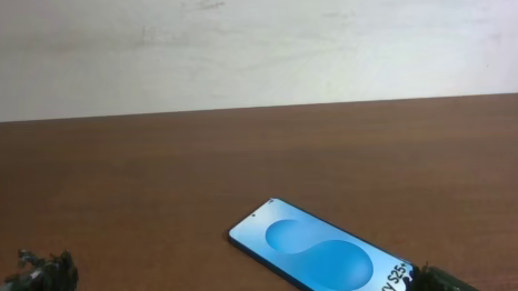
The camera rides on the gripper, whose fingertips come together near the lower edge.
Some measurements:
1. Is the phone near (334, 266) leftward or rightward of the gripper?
right
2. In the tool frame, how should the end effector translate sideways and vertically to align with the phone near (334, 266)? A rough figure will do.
Right by 0.07 m, down by 0.15 m.
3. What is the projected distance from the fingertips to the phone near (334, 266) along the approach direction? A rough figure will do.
Roughly 0.16 m.
